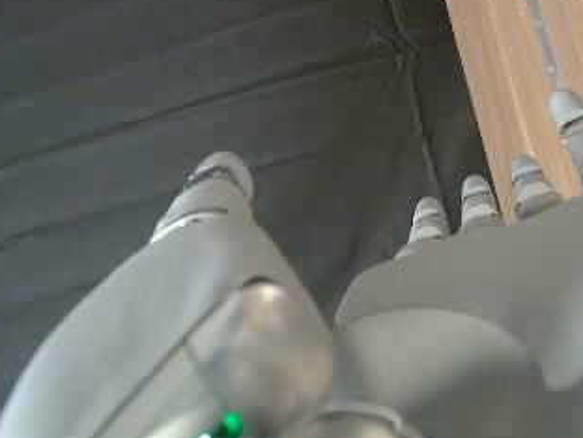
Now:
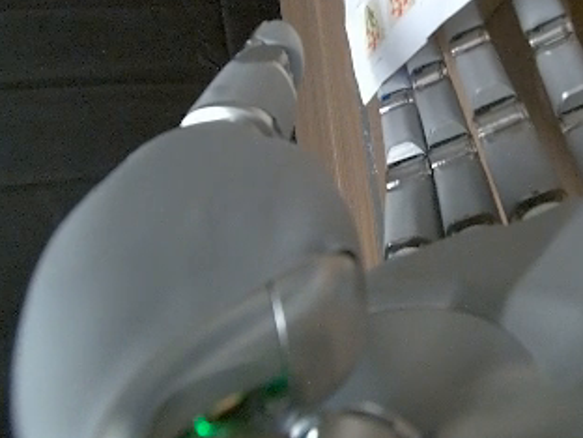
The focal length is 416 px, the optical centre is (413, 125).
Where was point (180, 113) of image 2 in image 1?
[365, 88]
